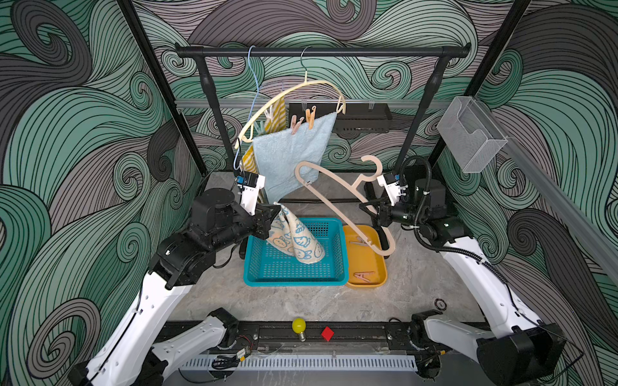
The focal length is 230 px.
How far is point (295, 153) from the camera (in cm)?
74.8
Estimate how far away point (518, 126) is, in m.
0.746
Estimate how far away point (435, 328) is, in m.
0.603
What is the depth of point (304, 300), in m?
0.826
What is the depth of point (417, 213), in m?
0.564
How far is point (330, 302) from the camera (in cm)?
82.5
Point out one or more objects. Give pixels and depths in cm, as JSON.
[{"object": "orange clothespin", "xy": [310, 117], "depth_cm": 67.0}, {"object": "blue wire hanger", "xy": [235, 158], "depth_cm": 56.1}]
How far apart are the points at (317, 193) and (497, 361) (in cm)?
57.0
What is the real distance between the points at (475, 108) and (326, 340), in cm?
97.9
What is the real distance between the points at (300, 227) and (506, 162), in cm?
73.0
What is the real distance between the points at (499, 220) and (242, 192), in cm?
88.3
